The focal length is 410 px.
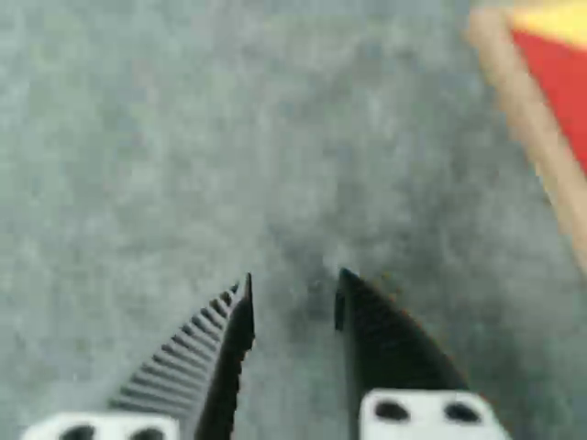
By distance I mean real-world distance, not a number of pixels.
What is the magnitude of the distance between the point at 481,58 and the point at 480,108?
0.072ft

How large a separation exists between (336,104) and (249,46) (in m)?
0.05

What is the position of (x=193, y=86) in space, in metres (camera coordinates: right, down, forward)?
(-0.041, -0.056, 0.173)

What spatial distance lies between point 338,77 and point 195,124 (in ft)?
0.20

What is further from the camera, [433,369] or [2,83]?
[2,83]

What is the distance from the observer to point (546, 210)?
0.14m

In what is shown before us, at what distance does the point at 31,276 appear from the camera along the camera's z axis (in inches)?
6.36

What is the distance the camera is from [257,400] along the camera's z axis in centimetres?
13.7

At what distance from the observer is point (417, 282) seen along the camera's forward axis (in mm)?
140

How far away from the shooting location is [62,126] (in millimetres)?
177

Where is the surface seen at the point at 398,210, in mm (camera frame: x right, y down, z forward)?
(38, -4, 147)

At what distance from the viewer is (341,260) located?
0.14 m

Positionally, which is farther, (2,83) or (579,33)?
(2,83)

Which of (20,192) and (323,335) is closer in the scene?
(323,335)

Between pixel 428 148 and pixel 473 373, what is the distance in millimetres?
78

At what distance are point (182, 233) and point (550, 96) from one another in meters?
0.14

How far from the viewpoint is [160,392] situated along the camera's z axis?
0.260 feet

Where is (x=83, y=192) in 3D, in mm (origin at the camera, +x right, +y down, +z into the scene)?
(-84, -11, 167)

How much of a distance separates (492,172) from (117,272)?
141mm

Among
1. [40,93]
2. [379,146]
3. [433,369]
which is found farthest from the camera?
[40,93]

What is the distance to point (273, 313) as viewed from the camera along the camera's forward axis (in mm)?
143

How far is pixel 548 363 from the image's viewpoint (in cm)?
12.9

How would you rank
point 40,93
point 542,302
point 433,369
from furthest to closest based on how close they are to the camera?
point 40,93 → point 542,302 → point 433,369
